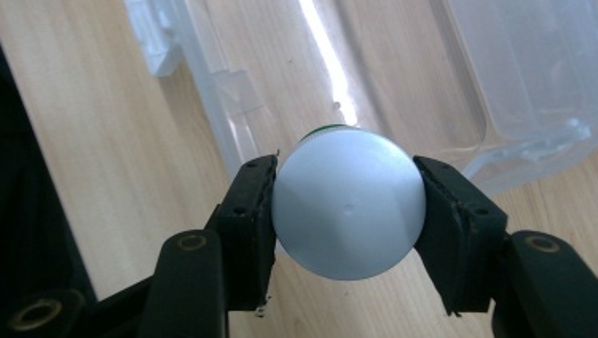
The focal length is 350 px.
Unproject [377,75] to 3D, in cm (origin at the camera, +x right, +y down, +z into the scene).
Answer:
(6.0, -7.2, 26.3)

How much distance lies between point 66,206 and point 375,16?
276 mm

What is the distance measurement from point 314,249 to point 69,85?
0.862 feet

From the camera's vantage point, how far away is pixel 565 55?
262 millimetres

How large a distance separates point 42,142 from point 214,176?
13.2 cm

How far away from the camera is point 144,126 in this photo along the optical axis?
10.43 inches

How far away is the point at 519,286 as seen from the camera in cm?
6.1

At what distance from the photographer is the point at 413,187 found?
3.50 inches

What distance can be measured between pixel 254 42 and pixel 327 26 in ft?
0.19

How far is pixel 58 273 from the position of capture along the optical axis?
13.81 inches

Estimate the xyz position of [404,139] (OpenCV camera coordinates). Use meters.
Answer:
(0.081, -0.023, 0.263)

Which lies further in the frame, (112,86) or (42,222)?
(42,222)

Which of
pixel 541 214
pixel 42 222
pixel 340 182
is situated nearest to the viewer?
pixel 340 182

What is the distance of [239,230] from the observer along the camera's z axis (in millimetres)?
75

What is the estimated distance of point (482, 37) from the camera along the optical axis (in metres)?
0.26

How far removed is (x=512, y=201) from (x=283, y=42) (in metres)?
0.22

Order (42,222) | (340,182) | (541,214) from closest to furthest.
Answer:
(340,182)
(541,214)
(42,222)

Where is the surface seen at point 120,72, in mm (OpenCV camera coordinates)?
(-135, -73, 265)

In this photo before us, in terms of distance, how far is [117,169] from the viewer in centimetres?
26.5

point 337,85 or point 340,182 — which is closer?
point 340,182

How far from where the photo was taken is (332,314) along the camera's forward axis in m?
0.26

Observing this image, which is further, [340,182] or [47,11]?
[47,11]

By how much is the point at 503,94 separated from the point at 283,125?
0.17m
